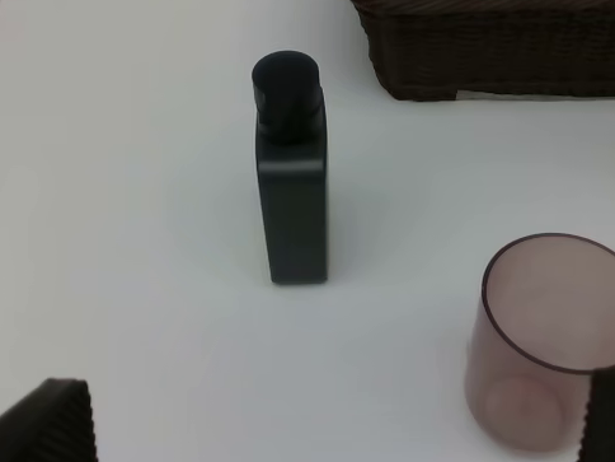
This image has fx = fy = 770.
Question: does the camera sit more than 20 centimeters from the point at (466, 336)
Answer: yes

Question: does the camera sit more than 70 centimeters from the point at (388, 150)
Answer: no

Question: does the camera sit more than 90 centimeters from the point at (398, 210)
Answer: no

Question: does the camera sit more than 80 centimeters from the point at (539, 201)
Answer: no

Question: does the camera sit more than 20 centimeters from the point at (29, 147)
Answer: yes

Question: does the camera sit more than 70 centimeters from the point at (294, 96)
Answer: no

